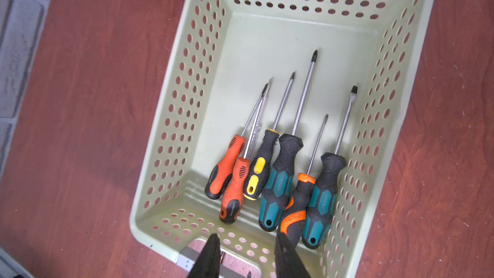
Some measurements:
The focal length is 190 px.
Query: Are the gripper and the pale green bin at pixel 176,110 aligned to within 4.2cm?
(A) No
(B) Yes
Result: (A)
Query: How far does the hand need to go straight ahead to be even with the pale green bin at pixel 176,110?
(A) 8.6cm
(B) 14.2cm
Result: (B)
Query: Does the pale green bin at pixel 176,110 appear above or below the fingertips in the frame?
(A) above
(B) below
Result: (A)
